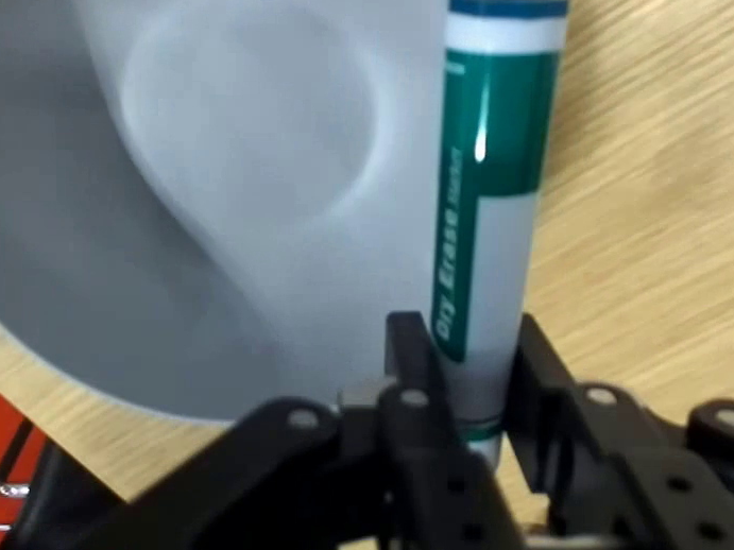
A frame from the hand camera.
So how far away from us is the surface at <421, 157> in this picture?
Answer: 27.1 cm
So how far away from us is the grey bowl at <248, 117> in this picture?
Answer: 27.2 cm
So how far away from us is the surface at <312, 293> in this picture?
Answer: 29.2 cm
